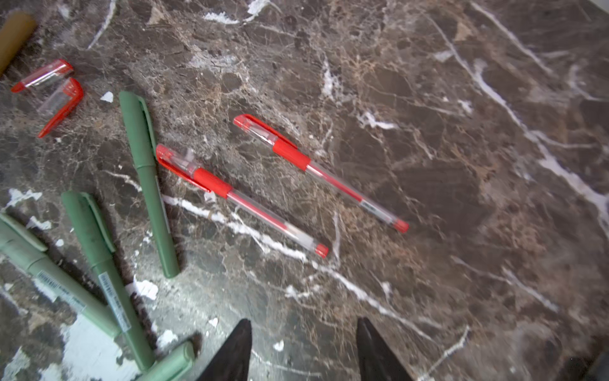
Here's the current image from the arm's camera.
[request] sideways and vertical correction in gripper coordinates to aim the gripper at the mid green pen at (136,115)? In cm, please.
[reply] 12.5 cm to the left, 6.2 cm up.
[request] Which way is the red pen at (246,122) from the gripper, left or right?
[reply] Left.
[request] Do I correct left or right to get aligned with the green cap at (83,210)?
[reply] Left.
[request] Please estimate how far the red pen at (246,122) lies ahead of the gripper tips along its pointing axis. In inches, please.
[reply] 4.1 in.
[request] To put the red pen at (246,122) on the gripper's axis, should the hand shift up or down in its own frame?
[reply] Up.
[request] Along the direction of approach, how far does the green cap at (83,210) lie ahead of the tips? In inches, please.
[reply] 3.1 in.
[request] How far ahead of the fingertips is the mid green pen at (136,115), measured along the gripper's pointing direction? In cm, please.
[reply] 11.0 cm.
